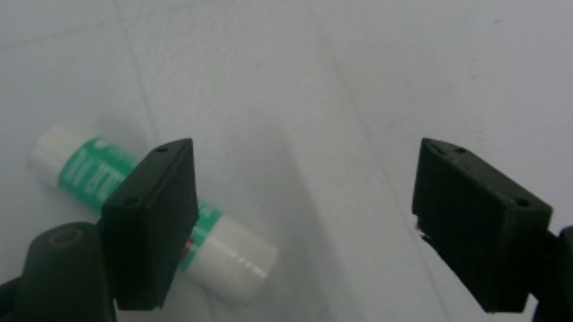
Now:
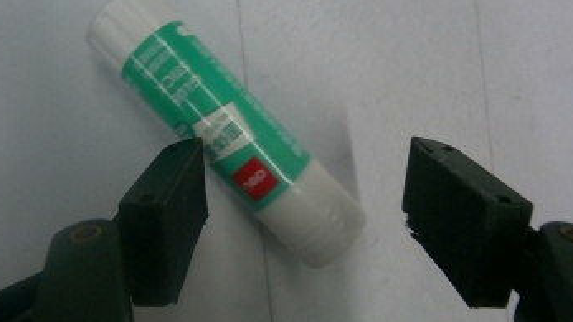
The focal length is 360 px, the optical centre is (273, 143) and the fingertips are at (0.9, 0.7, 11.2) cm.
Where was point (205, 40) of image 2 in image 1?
[123, 145]
